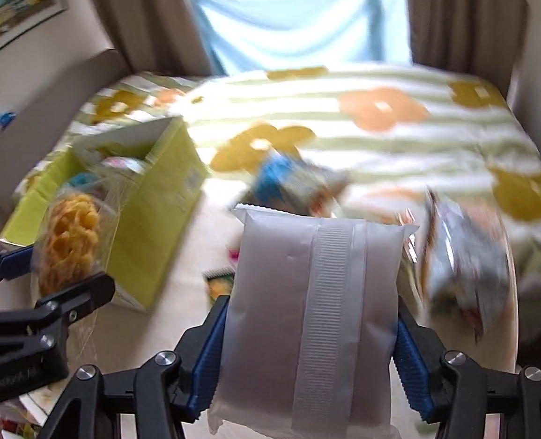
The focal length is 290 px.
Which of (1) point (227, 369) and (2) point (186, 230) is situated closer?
(1) point (227, 369)

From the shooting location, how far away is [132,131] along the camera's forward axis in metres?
0.43

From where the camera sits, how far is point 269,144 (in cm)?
81.8

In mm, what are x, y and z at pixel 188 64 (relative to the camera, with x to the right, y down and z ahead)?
(-512, -911, 1479)

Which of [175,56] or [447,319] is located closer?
[447,319]

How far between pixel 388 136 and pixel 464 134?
0.24m

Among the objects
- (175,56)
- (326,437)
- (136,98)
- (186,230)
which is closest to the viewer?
(326,437)

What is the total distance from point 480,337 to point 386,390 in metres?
0.21

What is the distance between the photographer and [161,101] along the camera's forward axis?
1.25 meters

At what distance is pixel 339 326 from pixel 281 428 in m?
0.05

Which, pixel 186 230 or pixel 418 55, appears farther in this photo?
pixel 418 55

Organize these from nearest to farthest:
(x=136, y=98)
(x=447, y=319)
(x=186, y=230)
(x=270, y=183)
1. (x=447, y=319)
2. (x=270, y=183)
3. (x=186, y=230)
4. (x=136, y=98)

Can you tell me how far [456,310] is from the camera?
0.24 m

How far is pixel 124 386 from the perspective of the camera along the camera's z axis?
0.229 feet

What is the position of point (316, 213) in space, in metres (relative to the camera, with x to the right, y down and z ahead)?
(0.051, -0.007, 0.314)

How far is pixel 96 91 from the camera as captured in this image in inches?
51.54

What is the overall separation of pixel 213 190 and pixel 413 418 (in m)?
0.41

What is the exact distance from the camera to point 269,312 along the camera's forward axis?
10.0 cm

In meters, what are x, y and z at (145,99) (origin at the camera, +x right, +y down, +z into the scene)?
(-0.644, -0.598, 1.269)

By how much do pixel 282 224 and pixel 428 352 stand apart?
0.236 feet

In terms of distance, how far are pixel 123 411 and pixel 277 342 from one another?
0.06 metres

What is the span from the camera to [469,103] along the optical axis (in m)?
0.75

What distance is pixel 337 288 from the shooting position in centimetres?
9.9
